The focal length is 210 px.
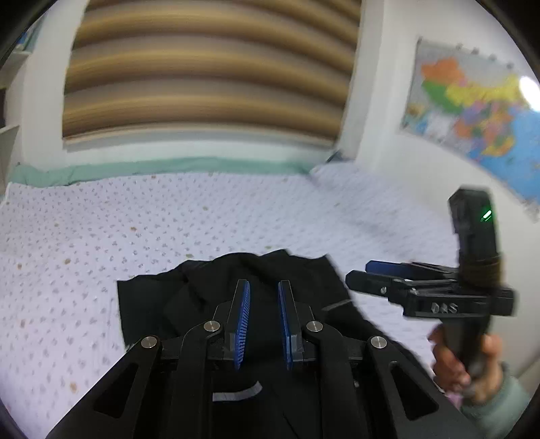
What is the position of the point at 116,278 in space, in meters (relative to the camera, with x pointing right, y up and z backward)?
(-0.338, -0.112, -0.368)

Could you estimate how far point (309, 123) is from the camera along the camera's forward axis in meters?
0.961

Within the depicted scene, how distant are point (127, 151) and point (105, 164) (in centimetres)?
12.3

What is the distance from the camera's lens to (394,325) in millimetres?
386

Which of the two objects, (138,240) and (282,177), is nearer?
(138,240)

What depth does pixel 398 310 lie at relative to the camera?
42.5 centimetres

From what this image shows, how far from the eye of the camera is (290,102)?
860 mm

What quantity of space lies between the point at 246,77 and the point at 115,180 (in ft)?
2.274

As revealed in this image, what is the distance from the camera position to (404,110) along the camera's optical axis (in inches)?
31.77

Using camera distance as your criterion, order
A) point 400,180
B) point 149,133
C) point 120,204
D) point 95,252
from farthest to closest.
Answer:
point 400,180 → point 149,133 → point 120,204 → point 95,252

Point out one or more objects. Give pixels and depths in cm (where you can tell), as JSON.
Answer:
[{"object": "striped wooden headboard", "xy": [203, 84], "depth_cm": 68.5}, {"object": "map", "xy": [473, 108]}, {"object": "black jacket", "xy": [203, 290], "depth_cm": 34.0}, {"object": "dotted white bedsheet", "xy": [135, 220], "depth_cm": 53.4}]

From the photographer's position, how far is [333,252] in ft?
2.003

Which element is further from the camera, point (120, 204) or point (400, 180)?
point (400, 180)

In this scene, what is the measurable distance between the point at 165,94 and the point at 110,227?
571 mm

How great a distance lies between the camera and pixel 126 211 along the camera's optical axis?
55.0cm

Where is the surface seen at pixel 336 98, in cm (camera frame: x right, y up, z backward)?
(37.0, 69.9, -91.1)

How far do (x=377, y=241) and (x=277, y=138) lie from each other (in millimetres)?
673

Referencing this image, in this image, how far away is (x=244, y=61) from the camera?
67.6 cm
